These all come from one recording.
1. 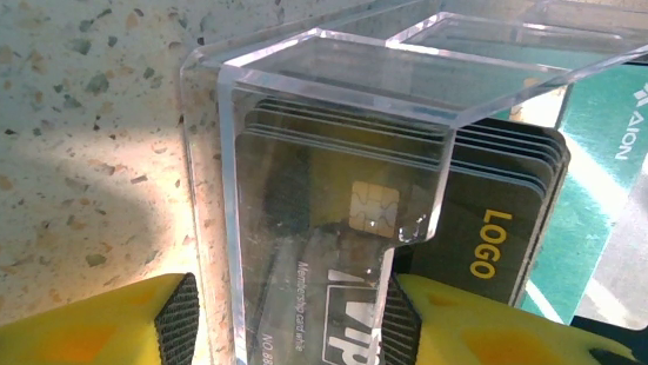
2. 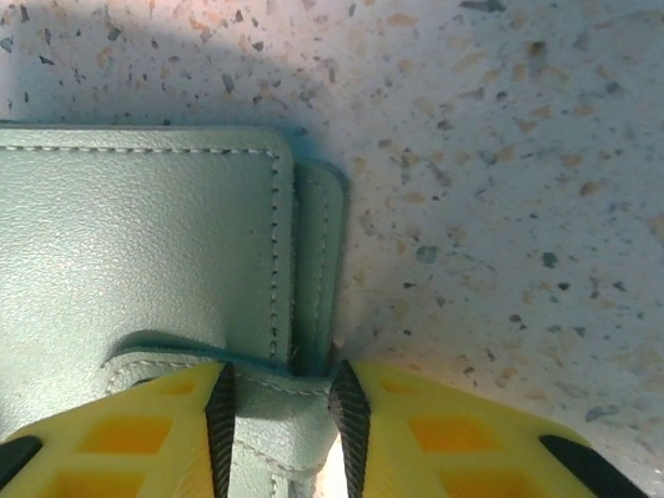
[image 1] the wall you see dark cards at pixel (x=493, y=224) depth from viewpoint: 7.2 centimeters
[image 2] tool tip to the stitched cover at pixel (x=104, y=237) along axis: 0.6 centimeters
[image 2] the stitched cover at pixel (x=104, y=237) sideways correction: Left: 3.2 centimeters
